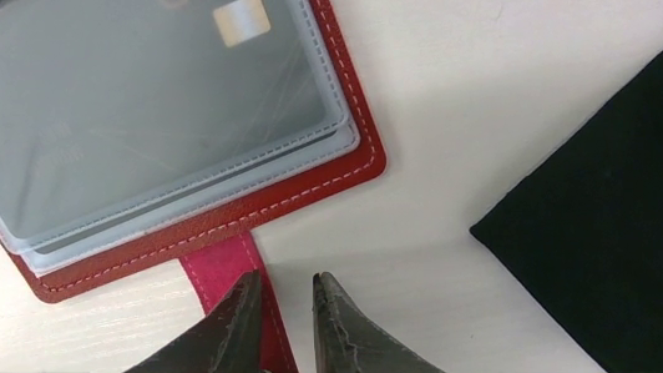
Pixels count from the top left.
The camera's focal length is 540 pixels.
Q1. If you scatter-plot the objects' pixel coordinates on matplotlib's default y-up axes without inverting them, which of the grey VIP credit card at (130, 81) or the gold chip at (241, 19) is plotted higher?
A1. The grey VIP credit card

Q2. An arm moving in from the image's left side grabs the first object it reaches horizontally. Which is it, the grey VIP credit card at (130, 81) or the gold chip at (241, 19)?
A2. The grey VIP credit card

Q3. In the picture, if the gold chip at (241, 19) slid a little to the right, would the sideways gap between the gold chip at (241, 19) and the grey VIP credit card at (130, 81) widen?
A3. Yes

